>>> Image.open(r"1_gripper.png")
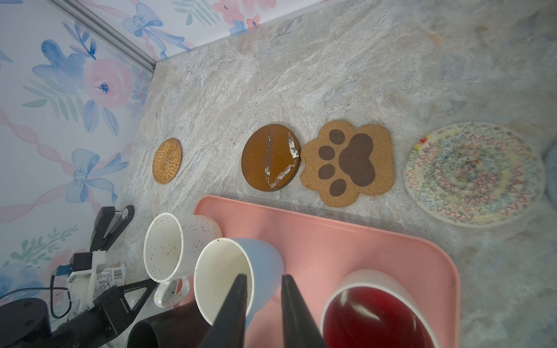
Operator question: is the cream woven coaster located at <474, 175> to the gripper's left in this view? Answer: no
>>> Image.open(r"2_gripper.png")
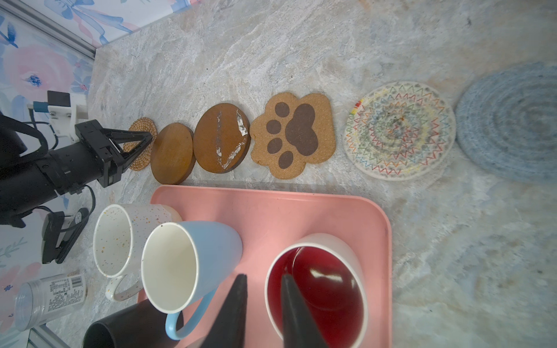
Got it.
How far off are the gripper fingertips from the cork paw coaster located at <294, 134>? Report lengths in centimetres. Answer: Around 21.3 centimeters to the cork paw coaster located at <294, 134>.
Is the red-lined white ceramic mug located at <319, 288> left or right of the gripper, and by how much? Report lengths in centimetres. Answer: About 6.1 centimeters to the right.
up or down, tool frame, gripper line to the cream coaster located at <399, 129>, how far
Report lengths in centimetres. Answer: Move 3.1 centimeters up.
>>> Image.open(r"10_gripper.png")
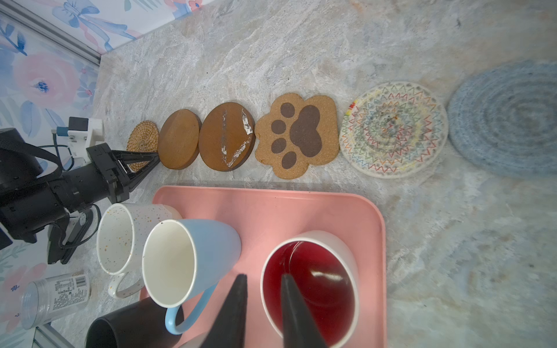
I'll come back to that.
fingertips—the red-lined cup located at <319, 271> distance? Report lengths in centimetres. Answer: 16.3 centimeters from the fingertips.
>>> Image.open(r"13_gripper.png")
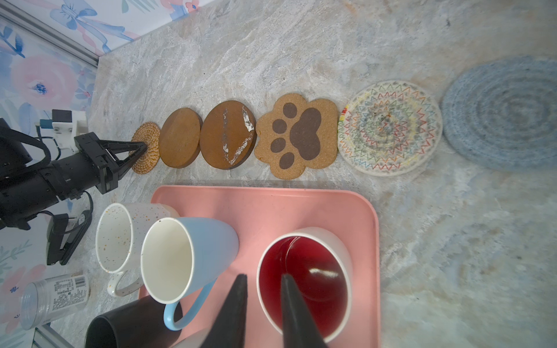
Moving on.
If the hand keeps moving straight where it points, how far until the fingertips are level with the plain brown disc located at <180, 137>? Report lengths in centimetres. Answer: About 30.3 centimeters.
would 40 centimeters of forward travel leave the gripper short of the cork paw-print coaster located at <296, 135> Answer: no
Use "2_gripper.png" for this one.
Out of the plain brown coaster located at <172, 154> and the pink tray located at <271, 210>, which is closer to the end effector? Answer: Go with the pink tray.
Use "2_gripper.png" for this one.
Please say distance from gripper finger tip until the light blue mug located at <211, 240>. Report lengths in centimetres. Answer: The fingertips are 13.8 centimeters from the light blue mug located at <211, 240>.
